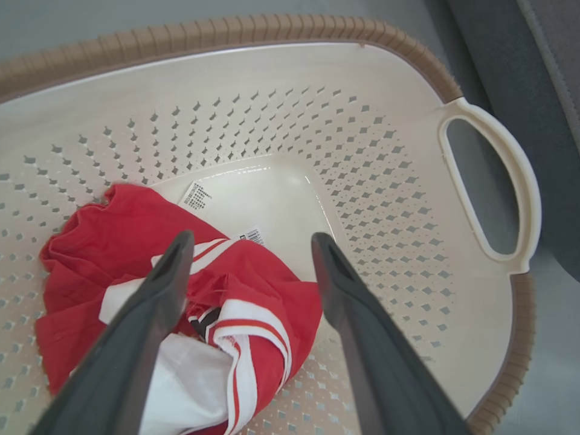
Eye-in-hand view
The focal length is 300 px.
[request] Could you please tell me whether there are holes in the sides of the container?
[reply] Yes, its sides are covered in small holes.
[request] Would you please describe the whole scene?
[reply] A cream plastic laundry basket with a brown rim is seen from above, with a bundle of red and white cloth lying inside. Two dark gripper fingers reach into view from the bottom of the photo. The surroundings are grey, with a dark grey object at the top right.
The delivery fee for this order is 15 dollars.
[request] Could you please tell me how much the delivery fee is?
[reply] 15 dollars.
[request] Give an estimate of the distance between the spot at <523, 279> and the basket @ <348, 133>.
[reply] 6.1 inches
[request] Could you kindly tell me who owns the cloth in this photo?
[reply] Sorry, I can't tell from the photo.
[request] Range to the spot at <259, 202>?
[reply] 11.4 inches
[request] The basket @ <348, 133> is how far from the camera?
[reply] 9.9 inches
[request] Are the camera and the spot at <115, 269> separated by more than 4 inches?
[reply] Yes
